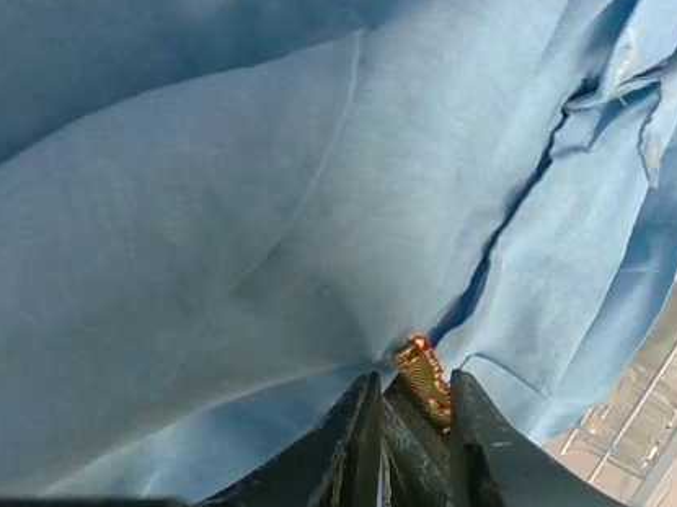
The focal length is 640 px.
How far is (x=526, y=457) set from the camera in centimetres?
8.9

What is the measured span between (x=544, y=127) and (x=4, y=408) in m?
0.186

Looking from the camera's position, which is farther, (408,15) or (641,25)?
(641,25)

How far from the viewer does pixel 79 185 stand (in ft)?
0.279

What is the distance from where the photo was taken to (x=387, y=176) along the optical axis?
115 millimetres

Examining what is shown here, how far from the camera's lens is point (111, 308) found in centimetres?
9.1

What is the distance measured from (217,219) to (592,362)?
352 mm

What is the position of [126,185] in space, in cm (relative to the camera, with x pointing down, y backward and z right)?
(-0.9, -8.8, -2.7)

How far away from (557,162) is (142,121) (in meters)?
0.182

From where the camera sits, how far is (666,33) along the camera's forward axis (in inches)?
8.07

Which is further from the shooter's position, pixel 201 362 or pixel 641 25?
pixel 641 25

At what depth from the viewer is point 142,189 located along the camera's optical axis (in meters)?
0.089

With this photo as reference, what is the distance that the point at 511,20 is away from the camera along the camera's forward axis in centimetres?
11.8

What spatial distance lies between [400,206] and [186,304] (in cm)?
4.4

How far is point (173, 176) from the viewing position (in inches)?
3.59

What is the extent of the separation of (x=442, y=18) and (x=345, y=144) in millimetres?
27

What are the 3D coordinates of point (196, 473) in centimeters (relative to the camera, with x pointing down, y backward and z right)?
(5.3, -15.6, -3.4)

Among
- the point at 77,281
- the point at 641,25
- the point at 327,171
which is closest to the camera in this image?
the point at 77,281

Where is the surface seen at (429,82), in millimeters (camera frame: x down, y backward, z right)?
(-29, -110, 16)

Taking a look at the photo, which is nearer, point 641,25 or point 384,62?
point 384,62

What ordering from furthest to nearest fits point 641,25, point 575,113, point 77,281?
point 575,113, point 641,25, point 77,281

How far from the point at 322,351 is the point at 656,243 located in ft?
0.973

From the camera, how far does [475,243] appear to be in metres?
0.221
